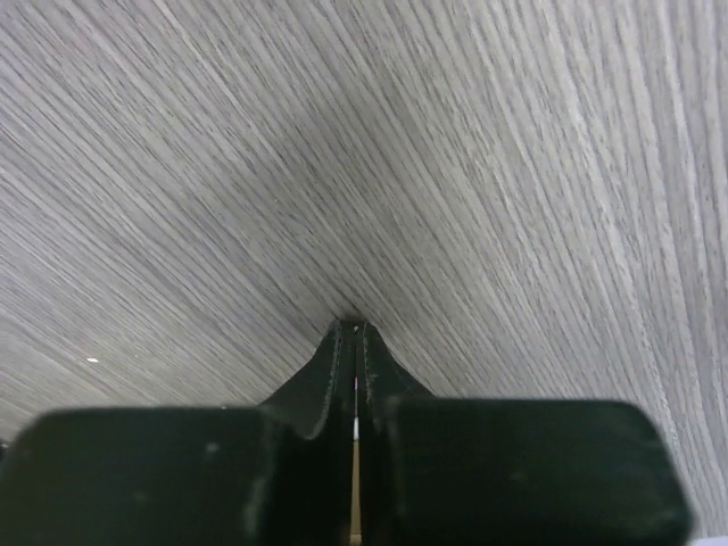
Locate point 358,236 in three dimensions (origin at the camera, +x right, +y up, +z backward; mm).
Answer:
(-2, 11, -126)

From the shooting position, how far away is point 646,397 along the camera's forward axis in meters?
0.169

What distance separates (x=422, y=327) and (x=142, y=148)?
9.7 cm

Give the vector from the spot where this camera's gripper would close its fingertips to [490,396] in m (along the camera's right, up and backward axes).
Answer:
(0.053, -0.030, -0.028)

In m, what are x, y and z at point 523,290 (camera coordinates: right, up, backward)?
(0.048, -0.005, -0.136)

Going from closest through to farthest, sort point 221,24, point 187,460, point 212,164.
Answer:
point 187,460 → point 221,24 → point 212,164

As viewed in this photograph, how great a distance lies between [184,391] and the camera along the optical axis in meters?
0.180

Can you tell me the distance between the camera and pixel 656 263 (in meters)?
0.127

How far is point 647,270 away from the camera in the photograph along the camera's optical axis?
5.07 inches

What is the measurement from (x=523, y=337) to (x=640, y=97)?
80 mm

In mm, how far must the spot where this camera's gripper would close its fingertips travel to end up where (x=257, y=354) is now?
39

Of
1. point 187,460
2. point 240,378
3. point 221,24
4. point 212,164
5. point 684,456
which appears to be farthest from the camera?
point 684,456

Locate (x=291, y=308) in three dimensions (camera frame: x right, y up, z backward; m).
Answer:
(-0.024, -0.011, -0.146)

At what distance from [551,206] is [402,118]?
46mm

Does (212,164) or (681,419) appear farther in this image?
(681,419)

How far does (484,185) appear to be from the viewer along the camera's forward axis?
0.114 meters

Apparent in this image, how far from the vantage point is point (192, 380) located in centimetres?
17.5

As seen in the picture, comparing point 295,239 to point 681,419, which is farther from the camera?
point 681,419

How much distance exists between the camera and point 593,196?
114 millimetres

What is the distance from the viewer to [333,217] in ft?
0.401

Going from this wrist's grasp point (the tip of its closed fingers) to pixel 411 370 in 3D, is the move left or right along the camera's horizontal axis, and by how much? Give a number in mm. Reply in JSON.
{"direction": "right", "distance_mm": 20}

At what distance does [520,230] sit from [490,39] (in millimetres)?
50

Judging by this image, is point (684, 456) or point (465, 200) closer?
point (465, 200)

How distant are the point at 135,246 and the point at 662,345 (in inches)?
6.79

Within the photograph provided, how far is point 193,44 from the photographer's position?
9.5 centimetres

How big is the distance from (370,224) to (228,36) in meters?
0.056

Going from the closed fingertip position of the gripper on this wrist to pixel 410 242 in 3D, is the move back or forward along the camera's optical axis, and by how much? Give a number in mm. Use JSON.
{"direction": "back", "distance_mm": 23}
